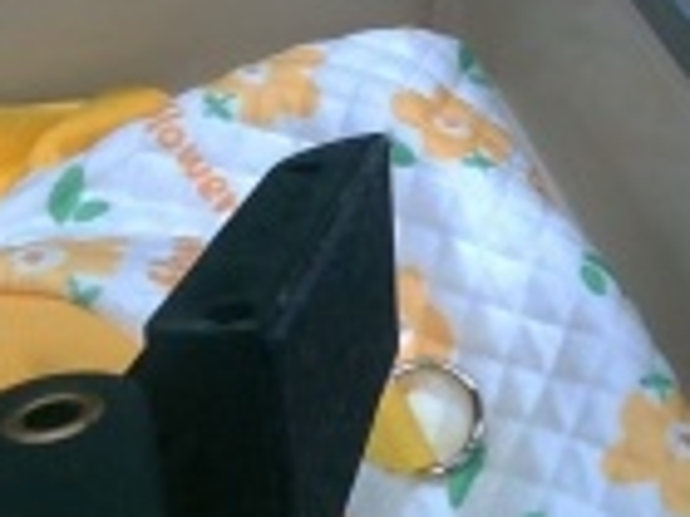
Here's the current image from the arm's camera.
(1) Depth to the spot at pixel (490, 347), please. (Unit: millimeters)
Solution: Approximately 227 millimeters.
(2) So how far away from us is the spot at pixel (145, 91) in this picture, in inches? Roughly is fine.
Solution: Approximately 11 inches.
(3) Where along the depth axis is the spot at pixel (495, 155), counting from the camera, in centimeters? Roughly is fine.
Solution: Approximately 24 centimeters.
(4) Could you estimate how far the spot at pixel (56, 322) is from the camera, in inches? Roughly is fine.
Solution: Approximately 8 inches.
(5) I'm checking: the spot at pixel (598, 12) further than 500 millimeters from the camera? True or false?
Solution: False.
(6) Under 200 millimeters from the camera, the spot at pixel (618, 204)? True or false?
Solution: False.
